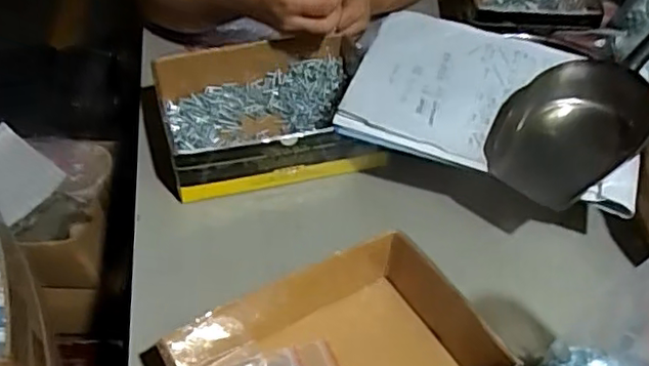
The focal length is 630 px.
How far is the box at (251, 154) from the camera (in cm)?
75.1
